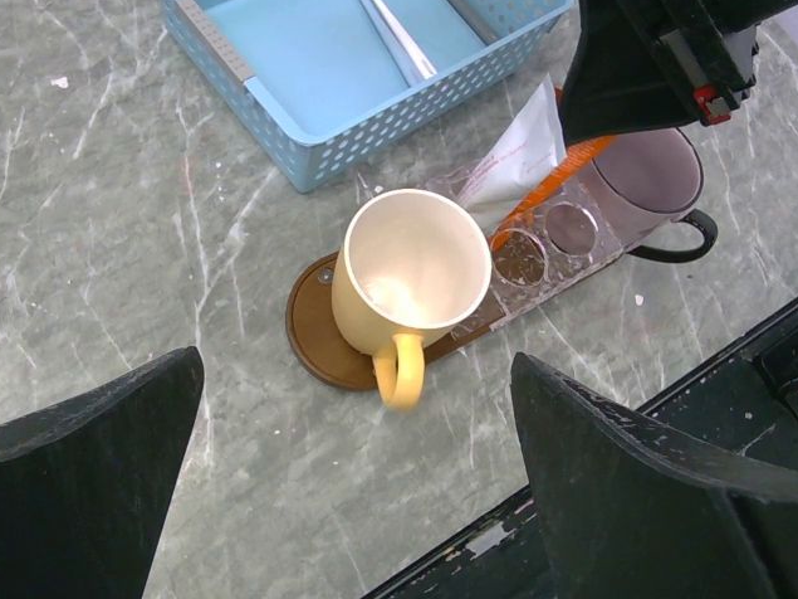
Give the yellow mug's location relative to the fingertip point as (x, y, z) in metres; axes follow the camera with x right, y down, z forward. (0.030, -0.038, 0.209)
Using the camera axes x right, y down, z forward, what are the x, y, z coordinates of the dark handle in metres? (0.222, -0.057, 0.372)
